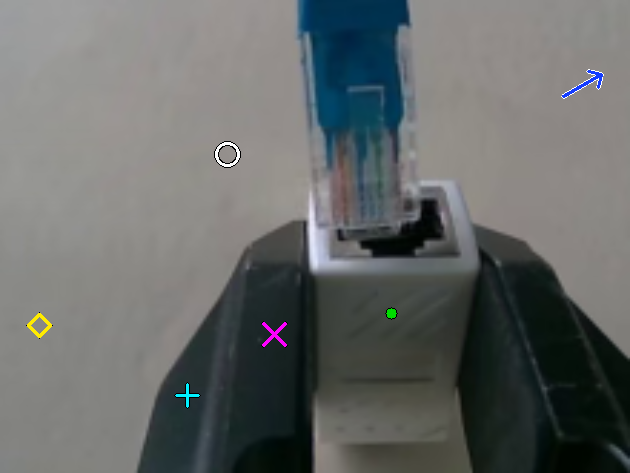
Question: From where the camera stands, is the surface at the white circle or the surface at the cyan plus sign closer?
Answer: the surface at the cyan plus sign

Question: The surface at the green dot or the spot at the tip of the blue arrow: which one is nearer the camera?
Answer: the surface at the green dot

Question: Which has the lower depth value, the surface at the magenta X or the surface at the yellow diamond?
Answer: the surface at the magenta X

